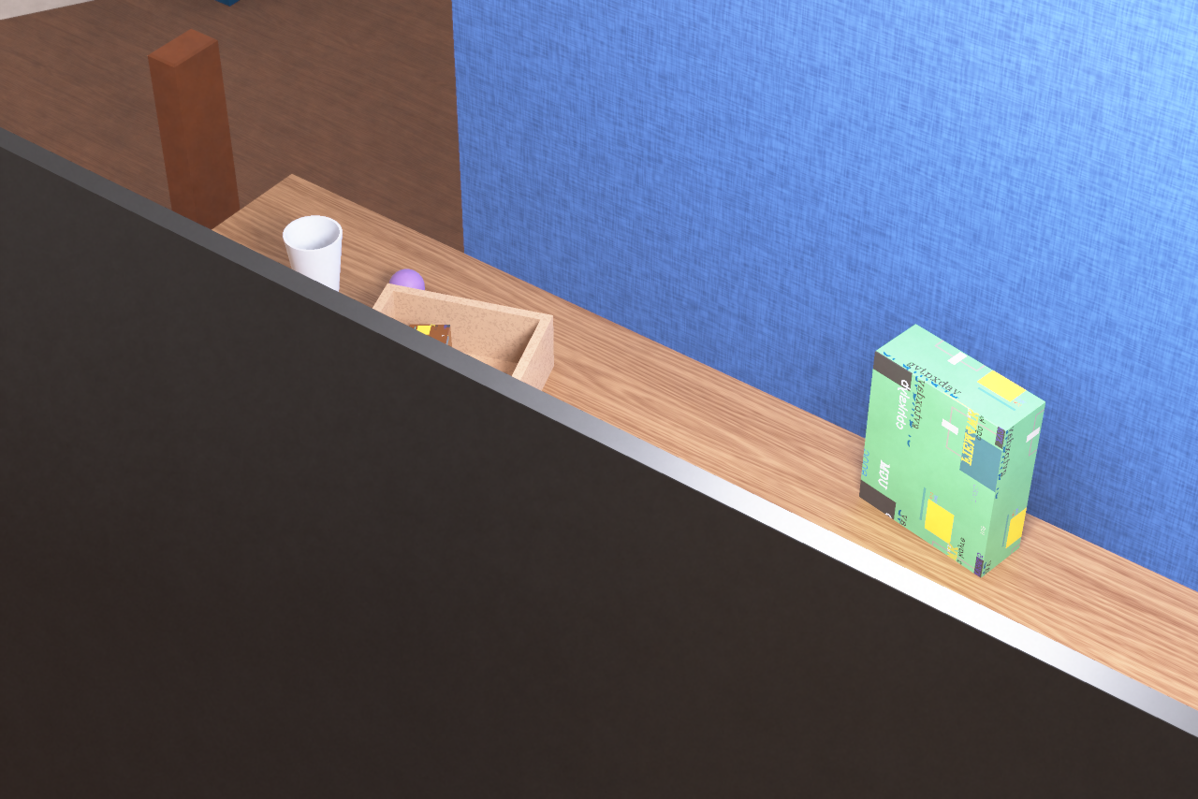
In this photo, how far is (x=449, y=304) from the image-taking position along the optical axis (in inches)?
98.51

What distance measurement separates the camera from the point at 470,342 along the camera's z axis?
2.531 meters

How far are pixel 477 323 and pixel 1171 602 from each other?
824 mm

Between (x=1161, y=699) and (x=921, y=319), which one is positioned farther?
(x=921, y=319)

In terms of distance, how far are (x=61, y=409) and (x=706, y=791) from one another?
2.369 feet

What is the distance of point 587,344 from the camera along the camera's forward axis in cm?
255.9

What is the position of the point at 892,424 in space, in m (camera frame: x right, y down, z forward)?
(0.303, 0.026, 2.266)

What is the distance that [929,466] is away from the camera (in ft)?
7.391

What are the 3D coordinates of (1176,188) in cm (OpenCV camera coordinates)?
(64.0, -23.4, 243.1)

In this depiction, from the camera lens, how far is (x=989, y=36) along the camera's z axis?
247.1 cm

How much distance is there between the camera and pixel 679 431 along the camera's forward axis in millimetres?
2446

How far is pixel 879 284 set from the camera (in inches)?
109.61

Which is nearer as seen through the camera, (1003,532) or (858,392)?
(1003,532)

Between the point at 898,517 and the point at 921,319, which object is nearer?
the point at 898,517

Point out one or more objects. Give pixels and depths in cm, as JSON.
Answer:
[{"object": "cup", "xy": [315, 248], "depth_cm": 262.5}]

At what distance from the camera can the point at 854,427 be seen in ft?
9.695

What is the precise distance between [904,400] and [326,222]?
2.504 feet

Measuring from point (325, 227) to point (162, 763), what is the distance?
66.6 cm
